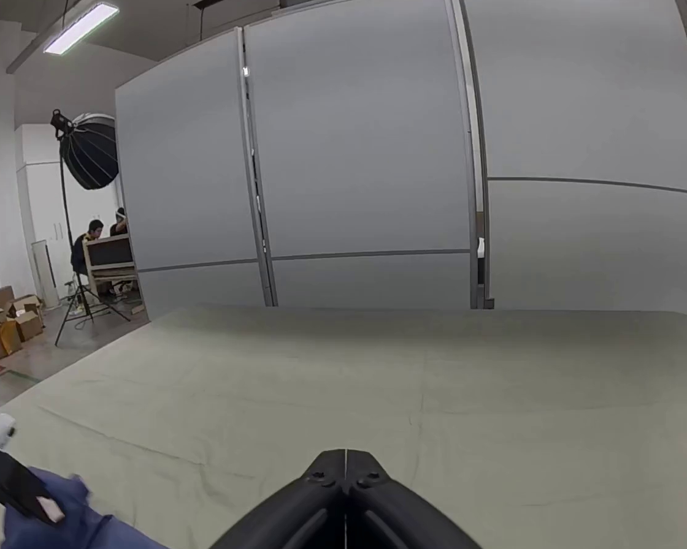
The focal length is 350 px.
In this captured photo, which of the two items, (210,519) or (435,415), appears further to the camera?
(435,415)

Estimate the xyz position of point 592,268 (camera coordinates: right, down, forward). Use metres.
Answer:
(1.085, -0.052, 1.282)

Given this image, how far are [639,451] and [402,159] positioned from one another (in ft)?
4.332

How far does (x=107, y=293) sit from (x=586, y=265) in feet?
17.285

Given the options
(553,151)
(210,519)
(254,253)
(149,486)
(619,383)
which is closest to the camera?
(210,519)

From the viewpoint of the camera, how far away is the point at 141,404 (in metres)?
0.664

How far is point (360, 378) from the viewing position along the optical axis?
0.730 meters

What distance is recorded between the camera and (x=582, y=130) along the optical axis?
46.26 inches

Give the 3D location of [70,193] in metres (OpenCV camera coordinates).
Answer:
(-4.828, -1.583, 4.920)

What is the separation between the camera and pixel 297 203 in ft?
5.247

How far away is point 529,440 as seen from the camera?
18.49 inches

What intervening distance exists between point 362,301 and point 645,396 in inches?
49.01

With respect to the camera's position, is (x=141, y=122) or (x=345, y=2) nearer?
(x=345, y=2)

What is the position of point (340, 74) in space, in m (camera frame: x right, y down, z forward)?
(-0.013, -0.894, 1.405)

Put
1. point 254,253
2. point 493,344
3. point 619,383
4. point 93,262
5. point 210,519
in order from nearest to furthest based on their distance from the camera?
point 210,519
point 619,383
point 493,344
point 254,253
point 93,262

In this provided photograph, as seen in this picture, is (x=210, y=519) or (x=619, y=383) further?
(x=619, y=383)

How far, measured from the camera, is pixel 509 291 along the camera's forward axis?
1.409 m

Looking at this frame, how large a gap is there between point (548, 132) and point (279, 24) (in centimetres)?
131.2

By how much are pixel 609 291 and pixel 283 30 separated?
1923 mm

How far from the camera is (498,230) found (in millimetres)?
1370

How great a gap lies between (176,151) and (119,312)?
2454 mm

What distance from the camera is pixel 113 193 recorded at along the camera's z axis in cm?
591.4

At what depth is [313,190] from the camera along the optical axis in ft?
5.131
